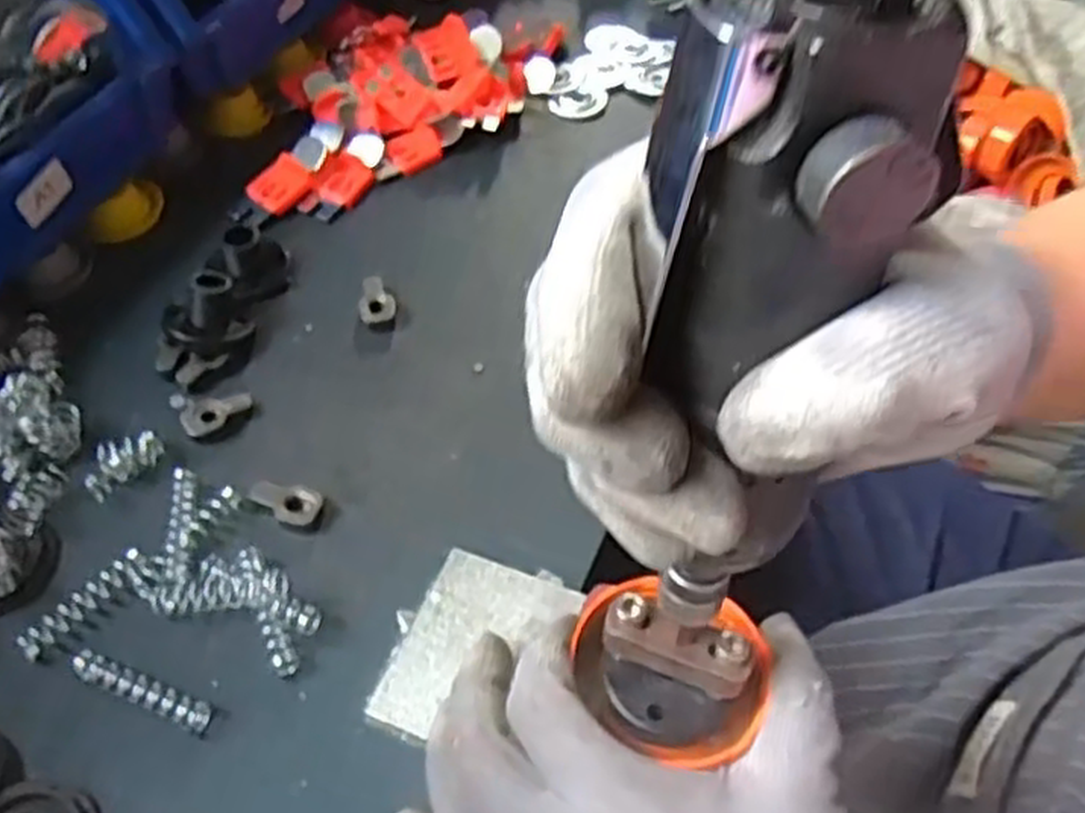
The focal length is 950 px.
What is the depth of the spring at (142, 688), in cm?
34.4
